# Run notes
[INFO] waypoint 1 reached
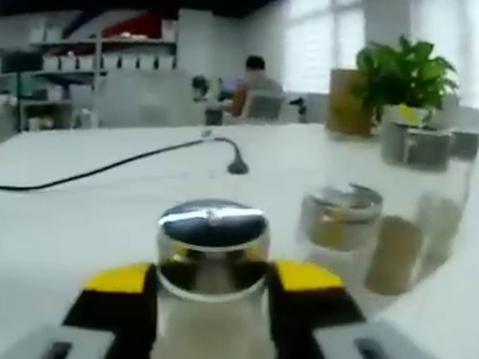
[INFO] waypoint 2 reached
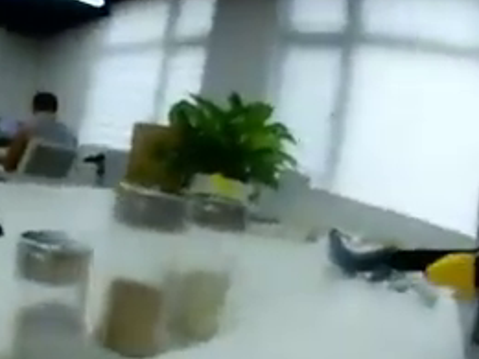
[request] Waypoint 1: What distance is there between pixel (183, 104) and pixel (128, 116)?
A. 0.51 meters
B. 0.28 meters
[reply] B.
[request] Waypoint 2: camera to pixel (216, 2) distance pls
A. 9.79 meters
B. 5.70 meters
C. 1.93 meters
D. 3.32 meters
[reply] D.
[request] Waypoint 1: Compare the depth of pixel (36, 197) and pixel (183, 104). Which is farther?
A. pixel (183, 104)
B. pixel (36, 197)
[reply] A.
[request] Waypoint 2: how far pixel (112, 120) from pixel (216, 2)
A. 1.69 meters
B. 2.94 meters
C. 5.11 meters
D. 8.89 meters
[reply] A.
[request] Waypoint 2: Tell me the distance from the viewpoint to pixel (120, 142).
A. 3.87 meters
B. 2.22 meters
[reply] A.
